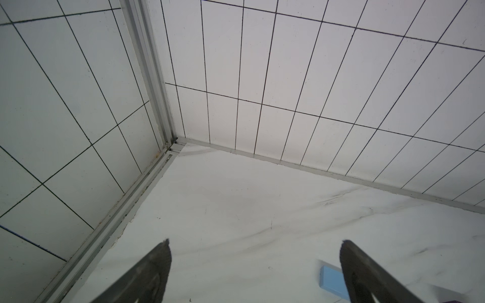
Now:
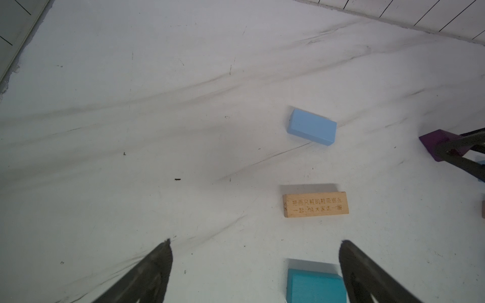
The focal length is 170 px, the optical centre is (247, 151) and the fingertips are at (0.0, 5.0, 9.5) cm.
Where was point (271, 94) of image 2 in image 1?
[302, 248]
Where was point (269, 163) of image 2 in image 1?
out of view
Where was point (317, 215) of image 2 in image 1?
out of view
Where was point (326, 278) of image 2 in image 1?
out of view
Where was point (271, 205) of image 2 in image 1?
out of view
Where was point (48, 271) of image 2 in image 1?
out of view
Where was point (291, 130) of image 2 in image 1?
[324, 286]
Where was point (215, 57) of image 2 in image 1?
[260, 214]
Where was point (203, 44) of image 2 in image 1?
[252, 203]
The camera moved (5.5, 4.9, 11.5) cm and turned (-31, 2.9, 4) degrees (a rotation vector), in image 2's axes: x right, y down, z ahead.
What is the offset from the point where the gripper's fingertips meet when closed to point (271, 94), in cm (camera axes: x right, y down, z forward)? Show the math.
Match in image 1: (302, 248)
Lens distortion: small, but non-square pixels can throw off triangulation
Depth ≈ 24.0 cm
Right of the camera ≈ 3.4 cm
Down from the camera ≈ -7.5 cm
Offset = (right, down, depth) − fingertips = (3.4, -7.5, 24.0) − (0.0, 5.0, 9.5) = (3.4, -12.5, 14.5) cm
Between the fingers? no
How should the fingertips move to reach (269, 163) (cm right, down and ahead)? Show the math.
Match in image 1: out of view, so can't triangulate
Depth ≈ 21.5 cm
Right of the camera = (x − centre x) × depth ÷ focal length = (269 − 247) × 21.5 ÷ 170 = 2.8 cm
Down from the camera = (y − centre y) × depth ÷ focal length = (163 − 151) × 21.5 ÷ 170 = 1.5 cm
Offset = (right, down, depth) − fingertips = (2.8, 1.5, 21.5) − (0.0, 5.0, 9.5) = (2.8, -3.5, 12.0) cm
Between the fingers? no
